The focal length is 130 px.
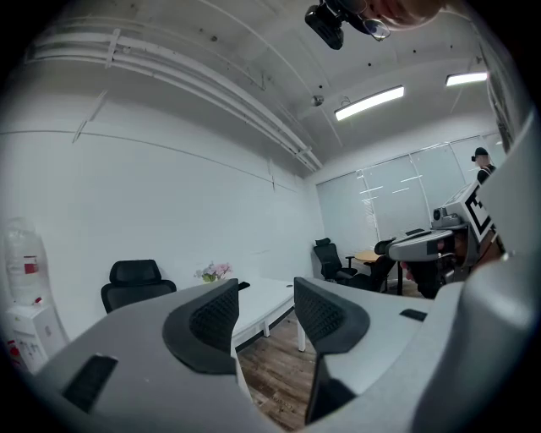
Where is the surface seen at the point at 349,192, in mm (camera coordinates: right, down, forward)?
(1660, -504, 2320)

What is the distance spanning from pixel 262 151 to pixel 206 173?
3.846 ft

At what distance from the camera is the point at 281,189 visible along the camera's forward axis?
6.994 ft

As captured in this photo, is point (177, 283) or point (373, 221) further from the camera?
point (373, 221)

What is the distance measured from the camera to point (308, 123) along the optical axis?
2.427 meters

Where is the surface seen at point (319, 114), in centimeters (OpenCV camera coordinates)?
(109.1, -216.0, 214.8)

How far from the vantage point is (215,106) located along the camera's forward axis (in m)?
1.445

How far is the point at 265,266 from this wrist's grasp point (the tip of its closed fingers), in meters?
1.486

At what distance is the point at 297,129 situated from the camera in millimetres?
2405

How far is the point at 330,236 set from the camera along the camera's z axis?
2542 millimetres

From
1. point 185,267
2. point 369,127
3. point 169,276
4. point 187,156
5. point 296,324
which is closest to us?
point 169,276

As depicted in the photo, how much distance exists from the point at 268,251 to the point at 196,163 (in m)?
1.283

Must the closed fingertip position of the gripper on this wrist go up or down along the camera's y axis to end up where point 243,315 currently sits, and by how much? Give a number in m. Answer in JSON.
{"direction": "down", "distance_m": 0.528}

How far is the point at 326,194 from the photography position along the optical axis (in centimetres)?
265.8

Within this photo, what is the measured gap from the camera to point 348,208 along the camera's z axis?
2324 millimetres

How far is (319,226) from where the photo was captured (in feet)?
8.877

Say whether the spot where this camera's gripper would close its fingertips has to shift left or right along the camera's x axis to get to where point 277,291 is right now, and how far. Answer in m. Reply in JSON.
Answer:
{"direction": "right", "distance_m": 0.072}

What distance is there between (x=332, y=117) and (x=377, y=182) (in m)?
1.655

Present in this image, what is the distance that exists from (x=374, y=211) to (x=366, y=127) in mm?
1866

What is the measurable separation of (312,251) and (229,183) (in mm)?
2066

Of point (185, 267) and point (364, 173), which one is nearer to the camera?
point (185, 267)

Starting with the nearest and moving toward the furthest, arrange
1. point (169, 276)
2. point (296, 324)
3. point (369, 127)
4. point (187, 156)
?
point (169, 276) < point (187, 156) < point (296, 324) < point (369, 127)

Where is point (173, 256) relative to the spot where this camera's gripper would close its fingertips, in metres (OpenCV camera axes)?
(-0.721, 0.247, 0.704)

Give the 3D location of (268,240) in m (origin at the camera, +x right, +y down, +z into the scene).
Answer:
(0.004, 0.304, 1.623)

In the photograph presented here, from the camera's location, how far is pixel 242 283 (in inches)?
46.51

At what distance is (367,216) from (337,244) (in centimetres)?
82.4
